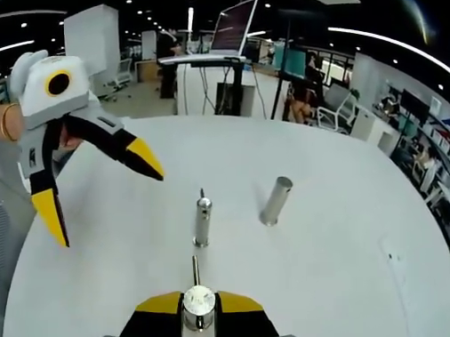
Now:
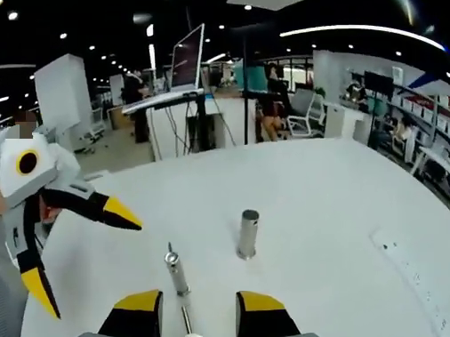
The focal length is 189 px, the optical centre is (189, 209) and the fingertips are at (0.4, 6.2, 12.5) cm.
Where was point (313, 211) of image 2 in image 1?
[334, 200]
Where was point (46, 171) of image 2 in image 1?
[77, 96]
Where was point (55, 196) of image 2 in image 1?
[79, 126]
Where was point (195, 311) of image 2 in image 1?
[207, 266]
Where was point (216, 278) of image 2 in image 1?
[236, 238]
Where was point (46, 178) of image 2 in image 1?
[75, 104]
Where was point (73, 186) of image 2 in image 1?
[101, 118]
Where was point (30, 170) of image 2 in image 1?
[60, 92]
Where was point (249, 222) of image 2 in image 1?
[282, 188]
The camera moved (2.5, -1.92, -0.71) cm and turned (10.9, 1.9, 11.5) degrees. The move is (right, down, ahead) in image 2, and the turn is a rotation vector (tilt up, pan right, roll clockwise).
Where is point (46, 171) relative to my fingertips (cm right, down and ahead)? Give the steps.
In image 1: (77, 96)
Lens distortion: too large to triangulate
Depth ≈ 16.2 cm
Right of the camera ≈ -15.9 cm
Down from the camera ≈ -4.2 cm
From the fingertips = (right, down, depth) - fingertips = (-15.9, -4.2, 16.2) - (0.4, 6.2, 12.5) = (-16.3, -10.4, 3.7) cm
Would closing now pinch that exact spot? no
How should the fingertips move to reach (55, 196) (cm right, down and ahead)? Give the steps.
In image 1: (79, 126)
Lens distortion: too large to triangulate
Depth ≈ 18.0 cm
Right of the camera ≈ -15.7 cm
Down from the camera ≈ -1.4 cm
From the fingertips = (right, down, depth) - fingertips = (-15.7, -1.4, 18.0) - (0.4, 6.2, 12.5) = (-16.1, -7.6, 5.5) cm
Would closing now pinch that exact spot? no
